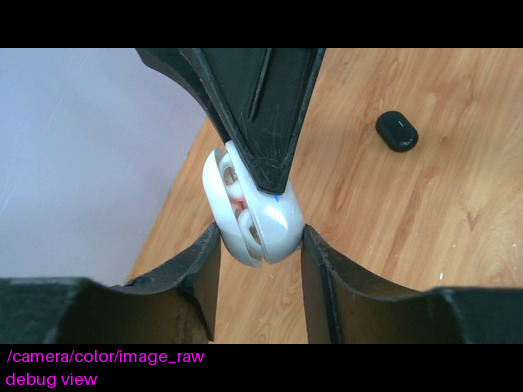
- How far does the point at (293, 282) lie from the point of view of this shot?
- Looks like 386 millimeters.
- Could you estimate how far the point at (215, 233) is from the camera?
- Estimated at 124 millimeters.
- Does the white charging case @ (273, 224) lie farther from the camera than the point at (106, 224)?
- No
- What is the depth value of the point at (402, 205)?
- 350 millimeters, roughly.
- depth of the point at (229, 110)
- It's roughly 120 millimeters from the lens.
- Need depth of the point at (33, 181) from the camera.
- Roughly 378 millimeters from the viewpoint.
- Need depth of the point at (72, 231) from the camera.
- 437 millimeters.
